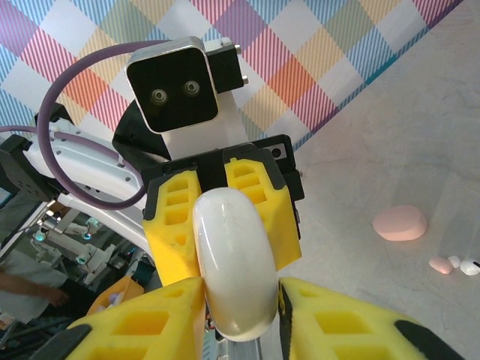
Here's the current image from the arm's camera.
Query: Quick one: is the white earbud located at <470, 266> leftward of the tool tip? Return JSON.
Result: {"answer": false}
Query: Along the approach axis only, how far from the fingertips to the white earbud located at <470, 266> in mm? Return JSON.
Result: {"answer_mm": 150}
